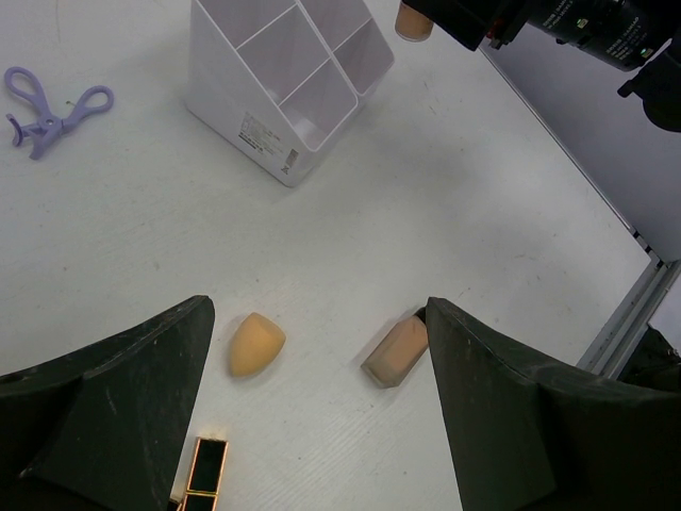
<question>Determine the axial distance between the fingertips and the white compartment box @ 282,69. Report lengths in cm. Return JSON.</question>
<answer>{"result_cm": 35.0}</answer>
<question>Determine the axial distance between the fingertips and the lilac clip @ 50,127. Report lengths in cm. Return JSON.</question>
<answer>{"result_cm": 23.8}</answer>
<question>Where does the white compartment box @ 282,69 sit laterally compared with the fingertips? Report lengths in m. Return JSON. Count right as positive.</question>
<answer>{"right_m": -0.050}</answer>
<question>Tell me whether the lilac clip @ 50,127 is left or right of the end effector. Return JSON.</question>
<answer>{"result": "left"}</answer>
